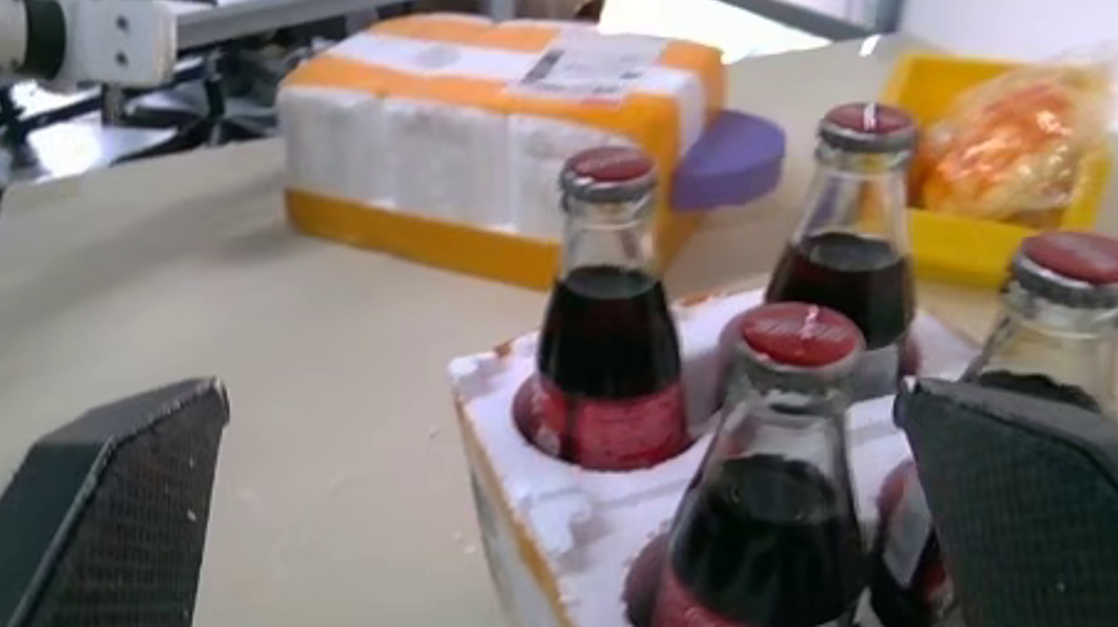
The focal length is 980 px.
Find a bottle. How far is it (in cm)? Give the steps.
Location: (842, 262)
Opposite edges: (783, 251), (904, 251)
Span in pixels = 904 − 783 = 121 px
Real span ≈ 3.9 cm
Distance from the camera = focal length × real span ÷ span in pixels = 980 × 3.9 ÷ 121 = 31.6 cm
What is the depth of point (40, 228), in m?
0.70
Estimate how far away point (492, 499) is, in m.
0.33
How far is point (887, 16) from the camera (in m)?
1.11
